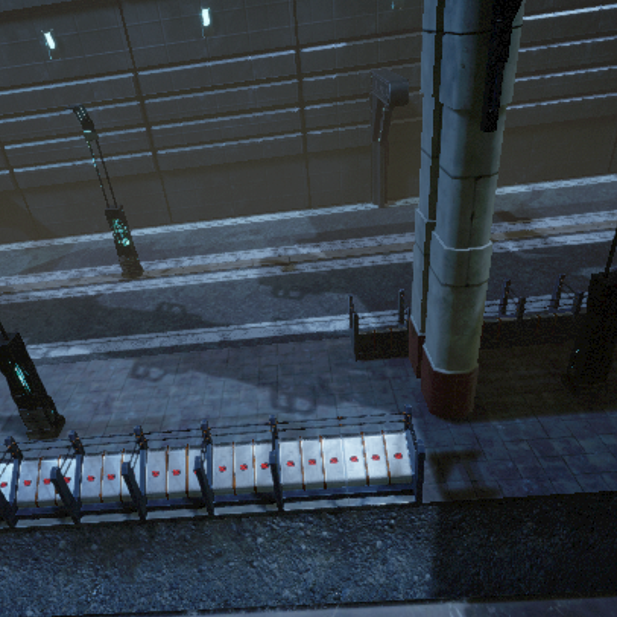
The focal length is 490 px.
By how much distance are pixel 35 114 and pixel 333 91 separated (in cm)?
1146

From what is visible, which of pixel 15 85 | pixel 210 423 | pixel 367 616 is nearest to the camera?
pixel 367 616

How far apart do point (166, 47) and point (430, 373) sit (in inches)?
600

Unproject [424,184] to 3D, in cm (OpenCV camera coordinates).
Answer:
(203, -220, 899)

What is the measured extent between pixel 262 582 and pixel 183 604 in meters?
1.36

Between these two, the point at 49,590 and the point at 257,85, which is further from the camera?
the point at 257,85

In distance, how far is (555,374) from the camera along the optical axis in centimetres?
1073

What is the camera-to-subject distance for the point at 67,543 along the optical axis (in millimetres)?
8152

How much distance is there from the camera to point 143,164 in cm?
1923

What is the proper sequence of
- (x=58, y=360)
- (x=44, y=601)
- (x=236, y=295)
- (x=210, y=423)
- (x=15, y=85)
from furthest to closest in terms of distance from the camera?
(x=15, y=85) > (x=236, y=295) > (x=58, y=360) > (x=210, y=423) > (x=44, y=601)

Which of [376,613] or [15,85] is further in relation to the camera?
[15,85]

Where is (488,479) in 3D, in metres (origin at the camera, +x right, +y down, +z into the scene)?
(3.03, 2.93, 8.52)

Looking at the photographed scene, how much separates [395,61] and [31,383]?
1610 cm

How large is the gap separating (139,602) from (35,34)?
18643mm

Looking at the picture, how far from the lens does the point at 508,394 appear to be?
33.8ft

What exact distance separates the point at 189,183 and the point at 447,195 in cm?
1454

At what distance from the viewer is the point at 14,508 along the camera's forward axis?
8.14m

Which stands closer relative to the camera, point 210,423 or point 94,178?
point 210,423

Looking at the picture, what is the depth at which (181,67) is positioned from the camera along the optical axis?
57.9 ft

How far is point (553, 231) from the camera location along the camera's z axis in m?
16.7

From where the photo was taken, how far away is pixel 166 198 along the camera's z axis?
20405 millimetres

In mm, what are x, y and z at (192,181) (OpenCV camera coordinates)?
(-4885, -5230, 19924)

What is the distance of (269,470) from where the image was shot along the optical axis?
8.35 metres
